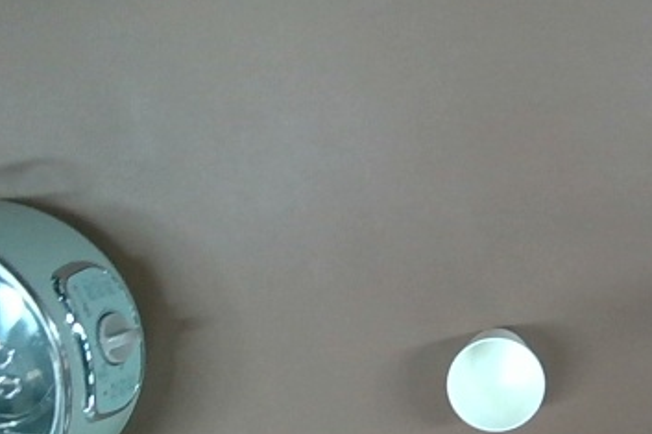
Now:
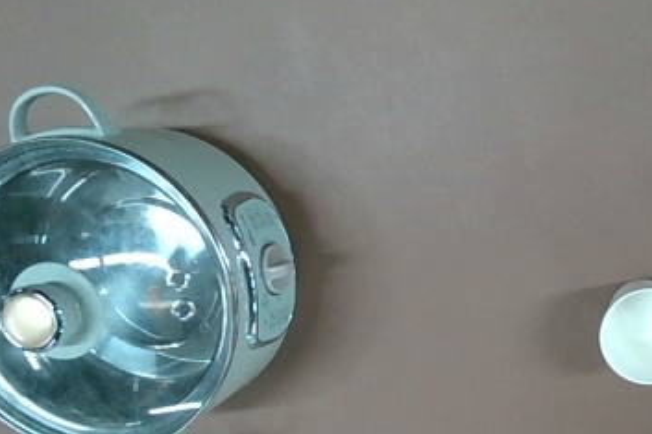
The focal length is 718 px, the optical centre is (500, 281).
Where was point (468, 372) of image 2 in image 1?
[328, 429]
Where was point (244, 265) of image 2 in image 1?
[78, 337]
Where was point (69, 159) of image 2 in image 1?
out of view
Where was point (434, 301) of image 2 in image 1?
[291, 361]
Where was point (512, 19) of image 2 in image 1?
[352, 84]
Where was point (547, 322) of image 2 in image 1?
[404, 375]
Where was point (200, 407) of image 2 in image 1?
out of view
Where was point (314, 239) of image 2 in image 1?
[164, 305]
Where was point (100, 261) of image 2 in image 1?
out of view
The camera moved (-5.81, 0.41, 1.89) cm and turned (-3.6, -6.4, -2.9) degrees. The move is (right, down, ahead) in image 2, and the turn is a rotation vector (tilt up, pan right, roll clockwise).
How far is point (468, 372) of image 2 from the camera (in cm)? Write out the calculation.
Same point in image 1: (328, 429)
Lens distortion: small
Without the rotation = (328, 429) rotated by (3.6, 6.4, 2.9) degrees = (406, 373)
Disparity in x = 406 − 468 = -62 px
Pixels from centre = 406 − 500 = -94 px
Depth = (focal length × move right − pixels from centre × move ahead) ÷ disparity = (718 × (-5.81) − (-94) × 1.89) ÷ (-62) = (-4171.58 − (-177.66)) ÷ (-62) = -3993.92 ÷ (-62) = 64.4 cm
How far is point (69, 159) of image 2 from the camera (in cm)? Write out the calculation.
Same point in image 1: out of view, so can't triangulate
Depth ≈ 50.6 cm
